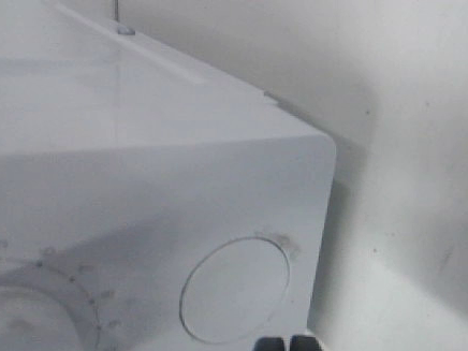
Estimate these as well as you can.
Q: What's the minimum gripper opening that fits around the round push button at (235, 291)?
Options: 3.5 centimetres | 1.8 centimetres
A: 3.5 centimetres
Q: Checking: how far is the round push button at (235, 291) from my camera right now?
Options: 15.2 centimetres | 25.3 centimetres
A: 15.2 centimetres
